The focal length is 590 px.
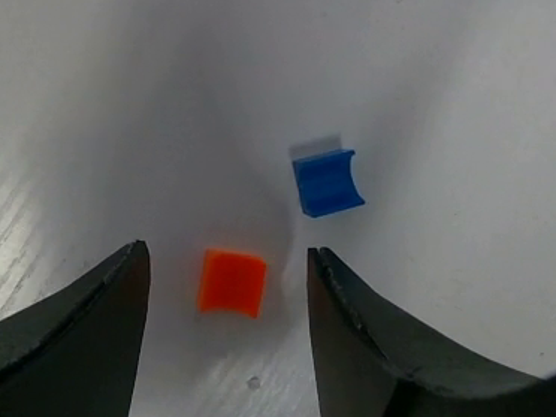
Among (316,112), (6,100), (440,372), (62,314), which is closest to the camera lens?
(440,372)

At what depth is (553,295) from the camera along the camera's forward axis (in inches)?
7.59

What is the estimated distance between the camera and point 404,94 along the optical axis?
0.561ft

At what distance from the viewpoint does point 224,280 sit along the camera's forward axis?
162 millimetres

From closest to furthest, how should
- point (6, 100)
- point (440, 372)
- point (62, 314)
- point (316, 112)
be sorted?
point (440, 372) → point (62, 314) → point (6, 100) → point (316, 112)

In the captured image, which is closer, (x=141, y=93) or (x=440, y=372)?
(x=440, y=372)

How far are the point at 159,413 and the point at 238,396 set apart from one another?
0.075 ft

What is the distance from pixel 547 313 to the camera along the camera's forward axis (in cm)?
19.3

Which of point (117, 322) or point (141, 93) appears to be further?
point (141, 93)

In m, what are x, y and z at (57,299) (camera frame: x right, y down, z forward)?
(-0.040, 0.016, 0.104)

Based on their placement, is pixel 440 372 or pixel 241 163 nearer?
pixel 440 372

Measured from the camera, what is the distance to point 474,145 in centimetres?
17.9

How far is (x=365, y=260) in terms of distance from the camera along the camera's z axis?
6.90 inches

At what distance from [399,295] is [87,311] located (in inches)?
4.22

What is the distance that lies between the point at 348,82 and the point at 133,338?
0.091 metres

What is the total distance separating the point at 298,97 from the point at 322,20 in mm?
23

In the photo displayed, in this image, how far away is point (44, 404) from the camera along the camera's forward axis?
0.252 feet

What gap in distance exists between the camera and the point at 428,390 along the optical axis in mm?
61

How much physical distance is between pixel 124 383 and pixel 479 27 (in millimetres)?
139

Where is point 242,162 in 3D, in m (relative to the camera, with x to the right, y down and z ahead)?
(-0.010, -0.013, 0.162)

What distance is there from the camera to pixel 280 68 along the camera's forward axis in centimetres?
16.1

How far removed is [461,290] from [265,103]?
8.4cm

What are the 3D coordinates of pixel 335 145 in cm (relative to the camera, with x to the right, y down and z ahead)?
(1.6, -1.8, 16.8)
